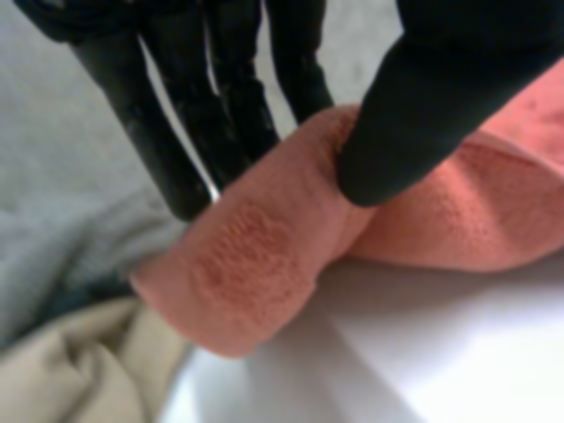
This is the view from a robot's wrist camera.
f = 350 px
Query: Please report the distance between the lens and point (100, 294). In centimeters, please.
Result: 26.0
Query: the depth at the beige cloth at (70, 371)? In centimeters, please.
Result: 20.8
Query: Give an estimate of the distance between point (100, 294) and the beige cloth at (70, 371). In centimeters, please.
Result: 6.3
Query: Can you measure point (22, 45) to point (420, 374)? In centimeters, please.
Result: 67.3
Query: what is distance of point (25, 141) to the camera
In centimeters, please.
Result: 55.4
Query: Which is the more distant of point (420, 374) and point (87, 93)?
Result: point (87, 93)
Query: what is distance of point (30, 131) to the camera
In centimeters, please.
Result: 55.3
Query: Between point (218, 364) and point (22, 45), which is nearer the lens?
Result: point (218, 364)
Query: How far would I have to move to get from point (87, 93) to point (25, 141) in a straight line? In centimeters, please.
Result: 12.5
